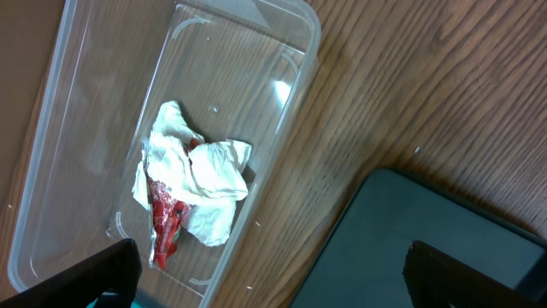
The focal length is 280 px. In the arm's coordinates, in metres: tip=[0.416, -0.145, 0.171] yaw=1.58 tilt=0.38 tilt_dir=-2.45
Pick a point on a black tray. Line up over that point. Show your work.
Black tray: at (402, 248)
Spot straight below the gripper: (318, 165)
Offset right in the picture ≈ 0.079 m
Offset up in the picture ≈ -0.073 m
Picture right, in the arm's axes = (cos(yaw), sin(yaw)) = (cos(1.58), sin(1.58)) = (-0.009, 1.000)
Picture up, in the arm's axes = (-sin(yaw), cos(yaw)) = (-1.000, -0.009)
Move = offset right · picture right + offset up · picture up = 0.079 · (-0.009, 1.000) + (-0.073) · (-1.000, -0.009) = (0.072, 0.080) m
Goal = tip + move = (0.416, -0.145) + (0.072, 0.080) = (0.488, -0.065) m
Length of the move = √(0.072² + 0.080²) = 0.108 m
Lined up before moving (within 0.02 m)? 0.108 ≥ 0.02, so no
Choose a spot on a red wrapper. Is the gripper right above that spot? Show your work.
Red wrapper: at (162, 224)
Spot straight below the gripper: (318, 165)
Offset right in the picture ≈ -0.151 m
Offset up in the picture ≈ -0.063 m
Picture right, in the arm's axes = (cos(yaw), sin(yaw)) = (cos(1.58), sin(1.58)) = (-0.009, 1.000)
Picture up, in the arm's axes = (-sin(yaw), cos(yaw)) = (-1.000, -0.009)
Move = offset right · picture right + offset up · picture up = -0.151 · (-0.009, 1.000) + (-0.063) · (-1.000, -0.009) = (0.064, -0.150) m
Goal = tip + move = (0.416, -0.145) + (0.064, -0.150) = (0.480, -0.295) m
Length of the move = √(0.064² + (-0.150)²) = 0.163 m
Lined up (within 0.02 m)? 0.163 ≥ 0.02, so no
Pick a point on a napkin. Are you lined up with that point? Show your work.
Napkin: at (201, 174)
Spot straight below the gripper: (318, 165)
Offset right in the picture ≈ -0.106 m
Offset up in the picture ≈ -0.008 m
Picture right, in the arm's axes = (cos(yaw), sin(yaw)) = (cos(1.58), sin(1.58)) = (-0.009, 1.000)
Picture up, in the arm's axes = (-sin(yaw), cos(yaw)) = (-1.000, -0.009)
Move = offset right · picture right + offset up · picture up = -0.106 · (-0.009, 1.000) + (-0.008) · (-1.000, -0.009) = (0.009, -0.106) m
Goal = tip + move = (0.416, -0.145) + (0.009, -0.106) = (0.425, -0.251) m
Length of the move = √(0.009² + (-0.106)²) = 0.106 m
Lined up (within 0.02 m)? 0.106 ≥ 0.02, so no
